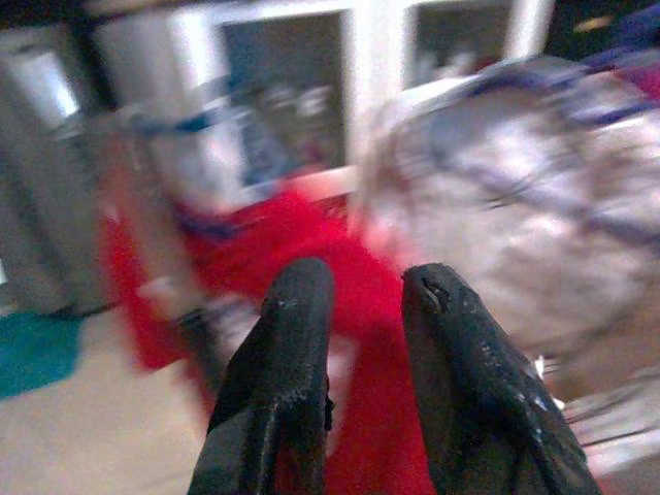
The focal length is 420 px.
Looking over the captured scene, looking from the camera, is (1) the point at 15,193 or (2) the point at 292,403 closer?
(2) the point at 292,403

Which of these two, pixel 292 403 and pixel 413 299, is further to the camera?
pixel 413 299

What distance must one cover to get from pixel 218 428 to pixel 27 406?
1.169 metres

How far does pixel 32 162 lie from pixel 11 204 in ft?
0.333

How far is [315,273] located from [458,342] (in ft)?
0.107

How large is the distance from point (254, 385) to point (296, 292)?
0.021 meters

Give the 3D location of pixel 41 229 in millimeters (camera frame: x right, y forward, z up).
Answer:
(-623, 891, 36)

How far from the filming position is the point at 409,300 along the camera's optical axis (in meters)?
0.090

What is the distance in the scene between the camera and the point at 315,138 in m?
0.907

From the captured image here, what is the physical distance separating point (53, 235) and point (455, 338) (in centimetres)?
104.2

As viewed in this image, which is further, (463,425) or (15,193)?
(15,193)

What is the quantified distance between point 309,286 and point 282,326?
0.043 ft

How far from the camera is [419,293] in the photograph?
0.082 metres

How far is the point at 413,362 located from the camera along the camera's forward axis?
0.089m

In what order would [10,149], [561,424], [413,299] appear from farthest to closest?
[10,149] > [413,299] > [561,424]

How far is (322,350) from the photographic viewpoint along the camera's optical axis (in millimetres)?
70

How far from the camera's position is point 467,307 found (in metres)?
0.073

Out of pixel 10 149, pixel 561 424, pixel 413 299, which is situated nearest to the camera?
pixel 561 424

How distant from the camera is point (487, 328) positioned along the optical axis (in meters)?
0.069

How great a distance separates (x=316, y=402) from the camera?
0.062 m

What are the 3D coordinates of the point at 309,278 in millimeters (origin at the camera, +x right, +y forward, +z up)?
(-5, 84, -6)

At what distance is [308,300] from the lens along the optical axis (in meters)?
0.077

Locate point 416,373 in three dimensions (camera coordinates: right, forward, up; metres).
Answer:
(0.017, 0.086, -0.026)
